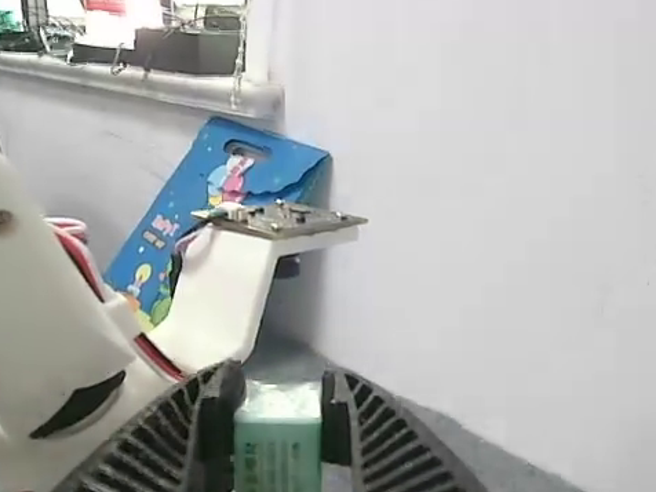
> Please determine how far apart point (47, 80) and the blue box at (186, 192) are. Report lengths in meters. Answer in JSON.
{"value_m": 0.48}
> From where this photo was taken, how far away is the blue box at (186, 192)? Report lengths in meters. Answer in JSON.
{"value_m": 0.69}
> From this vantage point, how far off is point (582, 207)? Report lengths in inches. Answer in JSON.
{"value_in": 19}
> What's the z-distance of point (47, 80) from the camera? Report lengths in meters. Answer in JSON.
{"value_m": 1.01}
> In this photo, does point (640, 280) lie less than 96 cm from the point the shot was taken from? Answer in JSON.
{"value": true}
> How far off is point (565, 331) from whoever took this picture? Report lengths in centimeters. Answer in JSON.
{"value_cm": 50}
